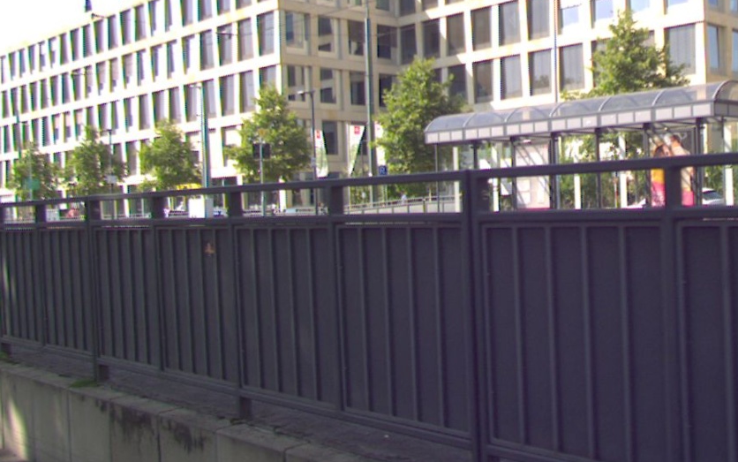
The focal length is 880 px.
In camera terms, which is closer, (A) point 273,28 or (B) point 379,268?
(B) point 379,268

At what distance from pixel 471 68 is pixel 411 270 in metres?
46.6

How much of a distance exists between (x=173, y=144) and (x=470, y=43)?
2159 centimetres

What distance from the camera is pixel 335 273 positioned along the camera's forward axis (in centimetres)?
1874

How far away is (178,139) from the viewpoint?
62.7m

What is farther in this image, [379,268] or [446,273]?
[379,268]

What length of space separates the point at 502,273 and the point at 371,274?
2.72 meters

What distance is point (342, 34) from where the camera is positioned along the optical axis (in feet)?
219

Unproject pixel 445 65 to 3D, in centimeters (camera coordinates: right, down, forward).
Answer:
(576, -1200, 6555)

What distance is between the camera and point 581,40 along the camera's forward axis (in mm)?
55393

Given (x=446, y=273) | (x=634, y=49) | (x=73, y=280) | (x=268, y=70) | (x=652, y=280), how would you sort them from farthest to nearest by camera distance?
(x=268, y=70)
(x=634, y=49)
(x=446, y=273)
(x=652, y=280)
(x=73, y=280)

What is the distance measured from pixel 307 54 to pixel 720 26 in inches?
1159

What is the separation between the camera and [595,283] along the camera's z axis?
47.2 ft

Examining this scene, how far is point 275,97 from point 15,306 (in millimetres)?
47597

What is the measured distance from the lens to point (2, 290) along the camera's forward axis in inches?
233

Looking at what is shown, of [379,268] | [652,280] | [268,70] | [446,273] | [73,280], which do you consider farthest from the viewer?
[268,70]

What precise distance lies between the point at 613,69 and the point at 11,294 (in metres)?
28.7

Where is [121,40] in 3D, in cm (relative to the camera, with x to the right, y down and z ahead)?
(-2133, -1639, 8261)

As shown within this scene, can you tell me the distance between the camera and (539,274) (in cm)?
1596

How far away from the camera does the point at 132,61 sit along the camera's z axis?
80.6 meters

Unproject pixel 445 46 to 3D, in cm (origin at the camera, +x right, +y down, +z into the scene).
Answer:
(581, -1344, 6578)

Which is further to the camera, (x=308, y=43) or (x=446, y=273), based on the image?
(x=308, y=43)

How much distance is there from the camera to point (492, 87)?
61.9 metres
